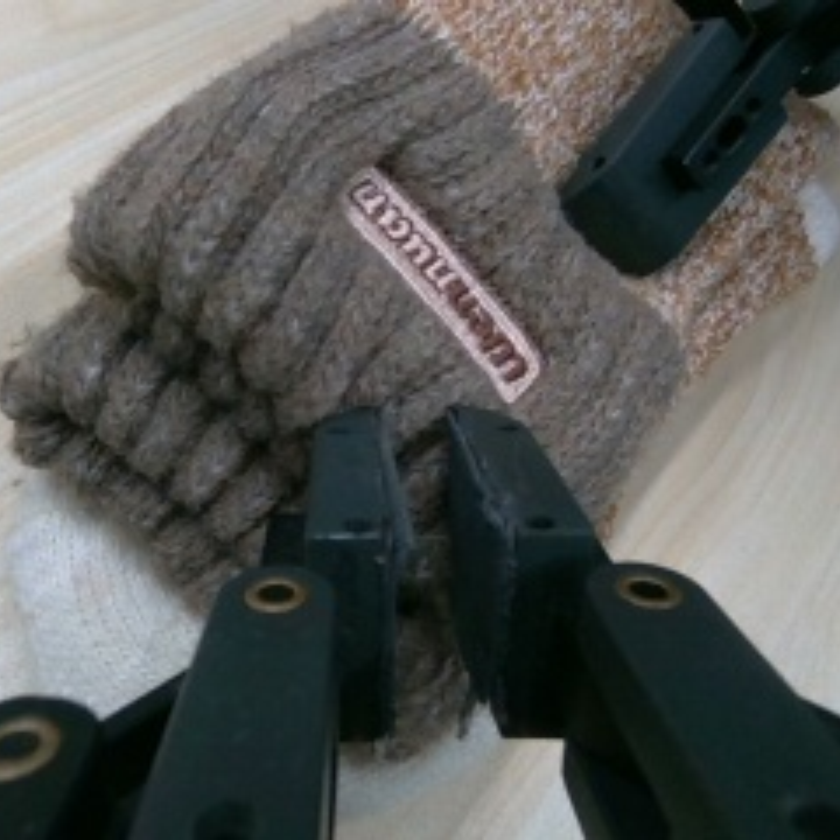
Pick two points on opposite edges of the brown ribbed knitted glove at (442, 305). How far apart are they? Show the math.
Real span ≈ 9.0 cm
Edges: (194, 96), (630, 464)
Apparent span = √((630 − 194)² + (464 − 96)²) = 571 px
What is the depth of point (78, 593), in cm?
13.4
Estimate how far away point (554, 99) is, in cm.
16.2
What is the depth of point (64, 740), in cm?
5.7
